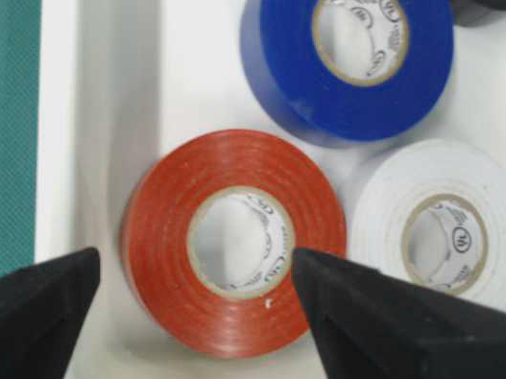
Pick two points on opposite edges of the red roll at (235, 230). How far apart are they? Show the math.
Actual span ≈ 7.3 cm
Endpoints: (181, 340), (281, 139)
Apparent span = √((281 - 181)² + (340 - 139)²) = 225 px
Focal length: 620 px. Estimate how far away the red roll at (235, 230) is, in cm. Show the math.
Distance from the camera = focal length × actual span / apparent span = 620 × 7.3 / 225 = 20.1 cm
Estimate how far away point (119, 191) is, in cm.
21.0
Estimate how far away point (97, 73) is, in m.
0.192
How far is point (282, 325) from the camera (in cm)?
20.2
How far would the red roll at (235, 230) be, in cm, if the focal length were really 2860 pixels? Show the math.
Distance from the camera = focal length × actual span / apparent span = 2860 × 7.3 / 225 = 92.8 cm
